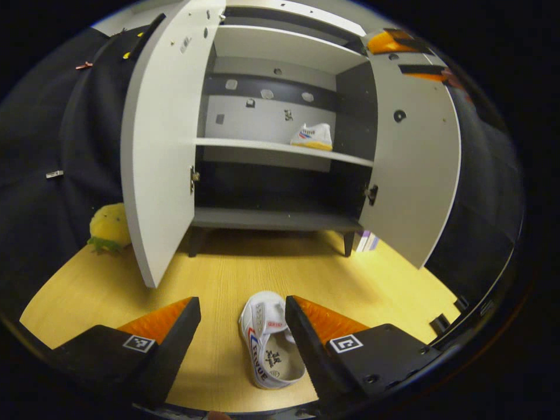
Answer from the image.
Input: Camera distance of the surface at (239, 257), in cm? Just the number.
Output: 48.3
Input: How far from the camera would you say the surface at (105, 219) is, in cm? Just the number.
Output: 35.6
Input: I want to know how far the surface at (254, 77) is from the camera. Use cm. Just the number.
Output: 51.6
Input: What distance separates the surface at (254, 225) from the camera, in cm? Just the number.
Output: 42.1
Input: What distance separates the surface at (160, 223) from the camera, in cm? Just the number.
Output: 20.0
Input: Could you figure out which of the surface at (391, 182) and the surface at (253, 98) is farther away?
Output: surface at (253, 98)
